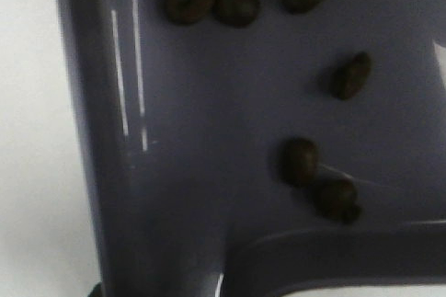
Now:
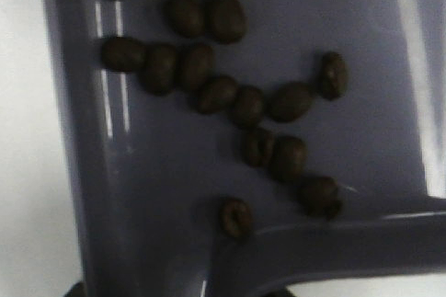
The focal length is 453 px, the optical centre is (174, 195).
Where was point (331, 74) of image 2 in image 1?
moved
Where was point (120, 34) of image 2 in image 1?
out of view
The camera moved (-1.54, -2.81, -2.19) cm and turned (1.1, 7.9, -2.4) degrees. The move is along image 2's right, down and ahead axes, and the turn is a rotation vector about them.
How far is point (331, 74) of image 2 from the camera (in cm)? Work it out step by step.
Match in image 1: it moved, so can't triangulate
Estimated depth ≈ 12.9 cm
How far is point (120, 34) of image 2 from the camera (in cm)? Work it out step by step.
Match in image 1: out of view, so can't triangulate
Estimated depth ≈ 13.0 cm
